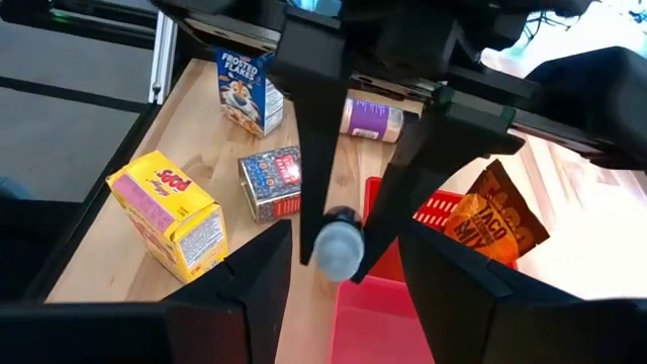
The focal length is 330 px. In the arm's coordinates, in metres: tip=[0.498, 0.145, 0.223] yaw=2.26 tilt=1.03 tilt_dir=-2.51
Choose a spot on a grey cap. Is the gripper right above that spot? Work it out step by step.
Grey cap: at (339, 246)
Spot straight below the gripper: (352, 243)
Offset right in the picture: about -0.004 m
Offset up in the picture: about -0.002 m
Picture right, in the arm's axes = (cos(yaw), sin(yaw)) = (cos(2.26), sin(2.26)) = (-0.636, 0.772)
Picture up, in the arm's axes = (-sin(yaw), cos(yaw)) = (-0.772, -0.636)
Move = offset right * picture right + offset up * picture up = -0.004 * (-0.636, 0.772) + (-0.002) * (-0.772, -0.636) = (0.004, -0.002) m
Goal = tip + move = (0.498, 0.145) + (0.004, -0.002) = (0.502, 0.143) m
Distance to move = sqrt(0.004^2 + (-0.002)^2) = 0.004 m
Lined up (within 0.02 m)? 0.004 < 0.02, so yes
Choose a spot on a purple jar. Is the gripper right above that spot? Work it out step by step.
Purple jar: at (369, 116)
Spot straight below the gripper: (352, 243)
Offset right in the picture: about 0.068 m
Offset up in the picture: about 0.277 m
Picture right, in the arm's axes = (cos(yaw), sin(yaw)) = (cos(2.26), sin(2.26)) = (-0.636, 0.772)
Picture up, in the arm's axes = (-sin(yaw), cos(yaw)) = (-0.772, -0.636)
Move = offset right * picture right + offset up * picture up = 0.068 * (-0.636, 0.772) + 0.277 * (-0.772, -0.636) = (-0.257, -0.124) m
Goal = tip + move = (0.498, 0.145) + (-0.257, -0.124) = (0.241, 0.021) m
Distance to move = sqrt((-0.257)^2 + (-0.124)^2) = 0.285 m
Lined up (within 0.02 m)? 0.285 >= 0.02, so no
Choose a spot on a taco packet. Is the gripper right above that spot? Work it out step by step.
Taco packet: at (495, 228)
Spot straight below the gripper: (352, 243)
Offset right in the picture: about 0.165 m
Offset up in the picture: about 0.101 m
Picture right, in the arm's axes = (cos(yaw), sin(yaw)) = (cos(2.26), sin(2.26)) = (-0.636, 0.772)
Picture up, in the arm's axes = (-sin(yaw), cos(yaw)) = (-0.772, -0.636)
Move = offset right * picture right + offset up * picture up = 0.165 * (-0.636, 0.772) + 0.101 * (-0.772, -0.636) = (-0.183, 0.063) m
Goal = tip + move = (0.498, 0.145) + (-0.183, 0.063) = (0.315, 0.208) m
Distance to move = sqrt((-0.183)^2 + 0.063^2) = 0.194 m
Lined up (within 0.02 m)? 0.194 >= 0.02, so no
